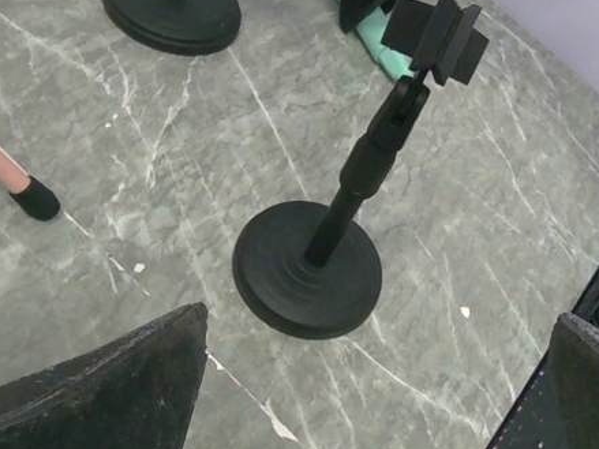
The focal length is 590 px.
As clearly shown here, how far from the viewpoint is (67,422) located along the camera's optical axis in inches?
3.68

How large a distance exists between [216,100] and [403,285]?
21.8 centimetres

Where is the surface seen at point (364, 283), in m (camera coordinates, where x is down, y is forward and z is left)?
(0.044, 0.435, -0.049)

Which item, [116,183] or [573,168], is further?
[573,168]

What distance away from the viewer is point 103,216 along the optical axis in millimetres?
421

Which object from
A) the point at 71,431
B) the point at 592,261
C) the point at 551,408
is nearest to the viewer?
the point at 71,431

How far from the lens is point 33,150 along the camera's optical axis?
435 mm

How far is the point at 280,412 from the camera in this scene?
0.375m

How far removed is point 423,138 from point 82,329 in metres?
0.341

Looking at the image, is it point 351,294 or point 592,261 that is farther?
point 592,261

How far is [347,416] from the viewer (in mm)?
384

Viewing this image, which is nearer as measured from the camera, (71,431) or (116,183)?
(71,431)

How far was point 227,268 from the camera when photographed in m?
0.423

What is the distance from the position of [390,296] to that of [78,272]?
214mm

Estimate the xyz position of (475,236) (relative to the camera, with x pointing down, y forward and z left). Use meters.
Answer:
(0.011, 0.507, -0.156)

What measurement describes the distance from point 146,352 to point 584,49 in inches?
30.65

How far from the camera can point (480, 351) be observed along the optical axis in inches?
17.34

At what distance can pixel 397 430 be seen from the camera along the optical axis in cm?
38.8

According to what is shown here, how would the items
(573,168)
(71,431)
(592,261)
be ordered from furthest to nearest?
(573,168) > (592,261) > (71,431)

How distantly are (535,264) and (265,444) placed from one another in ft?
0.966

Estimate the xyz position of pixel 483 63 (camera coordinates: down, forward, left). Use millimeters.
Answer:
(-186, 663, -213)

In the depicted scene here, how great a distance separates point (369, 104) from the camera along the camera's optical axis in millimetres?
562

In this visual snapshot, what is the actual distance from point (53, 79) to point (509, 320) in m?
0.397
